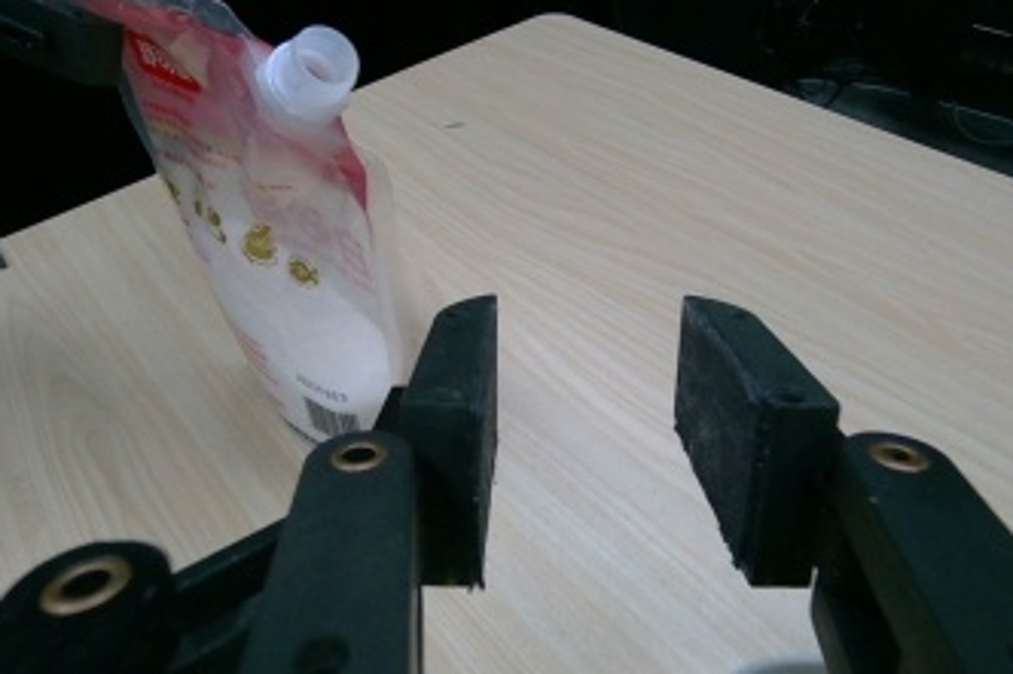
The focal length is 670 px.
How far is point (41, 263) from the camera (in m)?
0.415
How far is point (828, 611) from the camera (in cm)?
7.1
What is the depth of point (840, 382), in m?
0.331
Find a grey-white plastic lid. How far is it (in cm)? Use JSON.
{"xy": [306, 74], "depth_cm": 16.2}
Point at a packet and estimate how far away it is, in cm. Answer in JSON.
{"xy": [236, 102], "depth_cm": 20.3}
